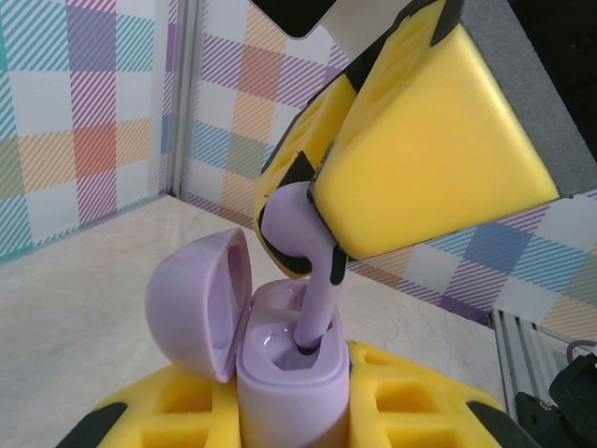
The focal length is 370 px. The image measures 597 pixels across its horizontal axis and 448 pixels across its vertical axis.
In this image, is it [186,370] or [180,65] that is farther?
[180,65]

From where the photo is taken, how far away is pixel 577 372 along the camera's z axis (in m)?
0.368

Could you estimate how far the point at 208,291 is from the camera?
5.9 centimetres

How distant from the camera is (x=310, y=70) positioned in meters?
0.685

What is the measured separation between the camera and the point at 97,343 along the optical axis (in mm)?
438

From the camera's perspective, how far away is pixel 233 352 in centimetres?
6.6

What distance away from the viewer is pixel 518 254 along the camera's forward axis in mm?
655

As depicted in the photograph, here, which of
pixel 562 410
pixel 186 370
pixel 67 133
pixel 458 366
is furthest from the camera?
pixel 67 133

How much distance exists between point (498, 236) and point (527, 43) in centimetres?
67.3

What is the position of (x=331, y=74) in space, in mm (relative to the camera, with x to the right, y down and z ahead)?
(71, -278, 672)

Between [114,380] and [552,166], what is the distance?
0.454 meters

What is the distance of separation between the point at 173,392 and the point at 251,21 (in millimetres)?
757

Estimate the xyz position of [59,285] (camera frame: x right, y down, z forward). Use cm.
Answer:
(-32.7, 8.4, 50.7)

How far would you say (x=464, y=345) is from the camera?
0.585 metres

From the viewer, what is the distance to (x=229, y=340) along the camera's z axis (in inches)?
2.63

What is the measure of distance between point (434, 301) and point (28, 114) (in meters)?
0.771

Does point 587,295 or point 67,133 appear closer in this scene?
point 67,133

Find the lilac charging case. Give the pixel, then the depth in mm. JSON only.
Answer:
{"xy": [289, 387], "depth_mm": 55}
